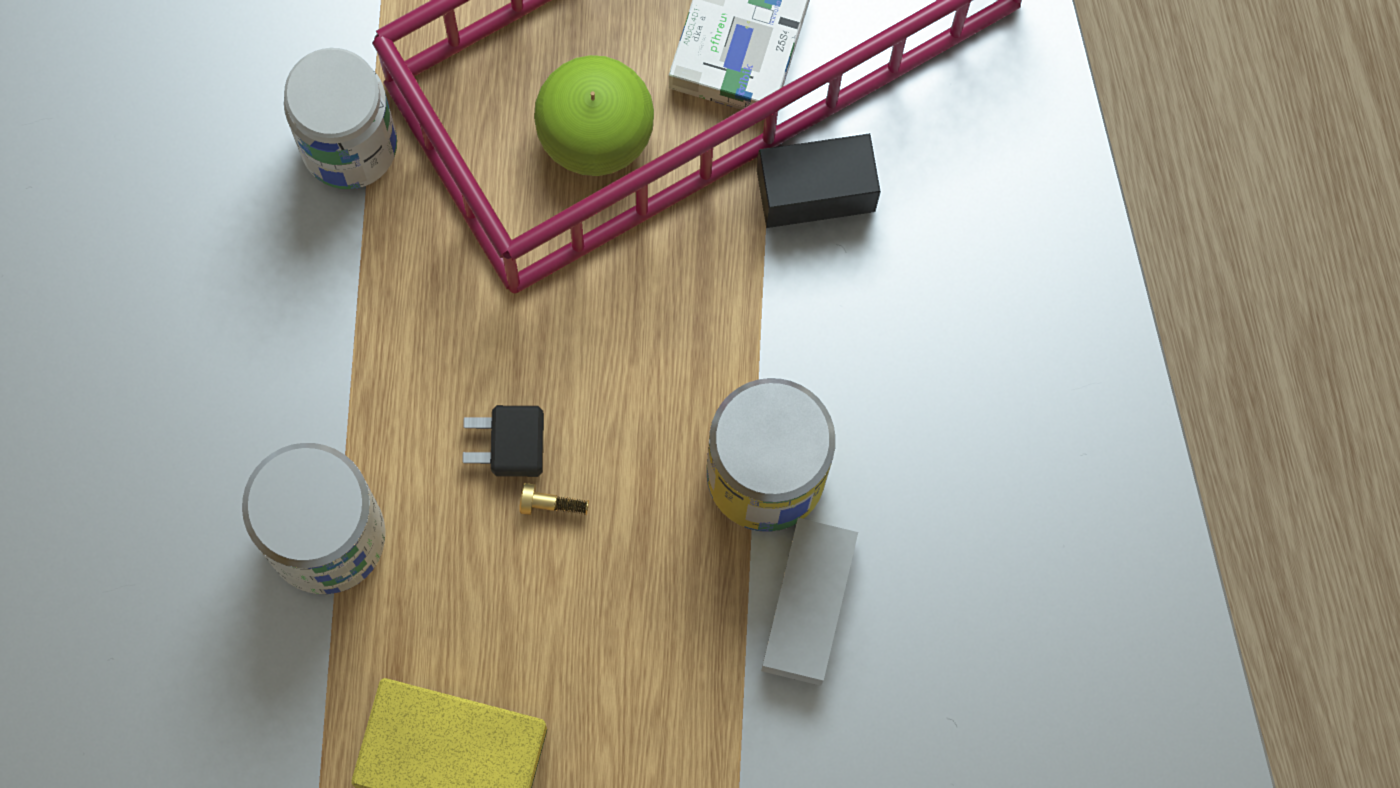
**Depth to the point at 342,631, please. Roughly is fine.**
1.8 m

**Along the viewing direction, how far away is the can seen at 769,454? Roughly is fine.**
1.7 m

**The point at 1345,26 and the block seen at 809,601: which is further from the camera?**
the point at 1345,26

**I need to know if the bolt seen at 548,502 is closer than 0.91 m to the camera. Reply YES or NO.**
NO

